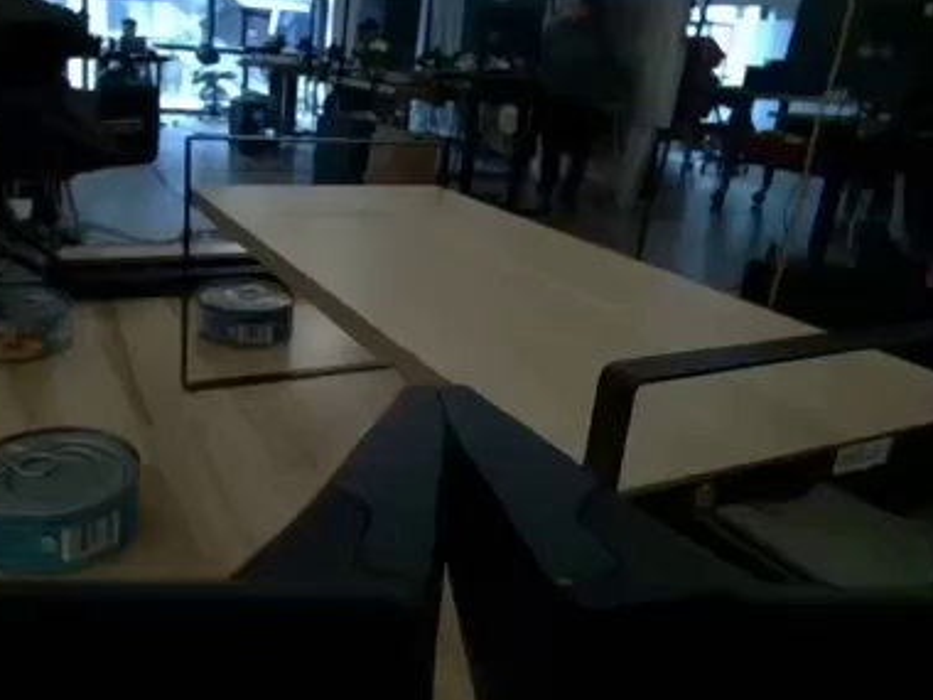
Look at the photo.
shift to point the gripper at the can at pixel (x=47, y=482): 16.2 centimeters left, 17.0 centimeters down
fingertip advance needed to reach the can at pixel (x=47, y=482): 23.0 centimeters
